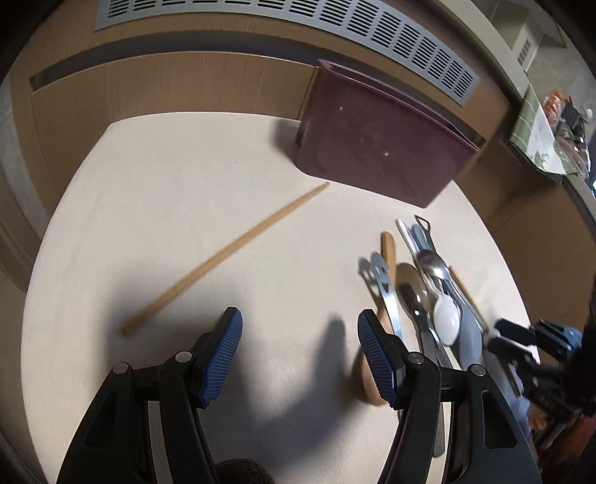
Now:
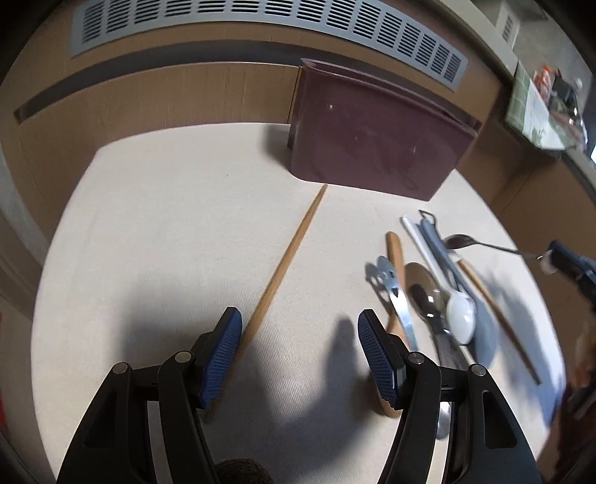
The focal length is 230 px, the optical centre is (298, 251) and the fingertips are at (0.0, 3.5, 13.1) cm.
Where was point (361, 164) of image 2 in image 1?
[364, 165]
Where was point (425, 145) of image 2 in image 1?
[427, 155]
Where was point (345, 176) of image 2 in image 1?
[347, 176]
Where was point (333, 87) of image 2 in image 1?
[346, 90]
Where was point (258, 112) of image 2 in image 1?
[271, 106]
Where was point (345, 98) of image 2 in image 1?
[356, 101]
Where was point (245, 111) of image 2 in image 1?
[258, 103]
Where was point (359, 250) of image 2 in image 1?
[354, 245]
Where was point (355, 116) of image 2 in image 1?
[364, 120]
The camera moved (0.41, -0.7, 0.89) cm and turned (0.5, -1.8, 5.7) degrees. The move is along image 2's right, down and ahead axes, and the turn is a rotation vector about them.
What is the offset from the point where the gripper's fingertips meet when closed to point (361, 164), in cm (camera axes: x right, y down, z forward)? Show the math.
Match in image 1: (364, 165)
Lens distortion: small
With the camera's turn undone = (364, 165) rotated by (-0.5, 1.8, -5.7) degrees = (363, 160)
Disparity in y = 160 - 164 = -4 px, too small to triangulate
Estimated depth: about 19.8 cm
Right of the camera: about 5.8 cm
Down from the camera: about -8.1 cm
From the fingertips = (right, down, depth) - fingertips = (5.8, -8.1, 19.8) - (0.0, 3.5, 13.1) = (5.8, -11.6, 6.7) cm
If I closed now, would that point be between the fingertips? no
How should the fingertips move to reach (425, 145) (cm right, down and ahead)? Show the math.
Match in image 1: (427, 155)
Lens distortion: too large to triangulate
Estimated depth: about 17.7 cm
Right of the camera: about 12.0 cm
Down from the camera: about -10.0 cm
From the fingertips = (right, down, depth) - fingertips = (12.0, -10.0, 17.7) - (0.0, 3.5, 13.1) = (12.0, -13.5, 4.6) cm
If I closed now, would that point be between the fingertips? no
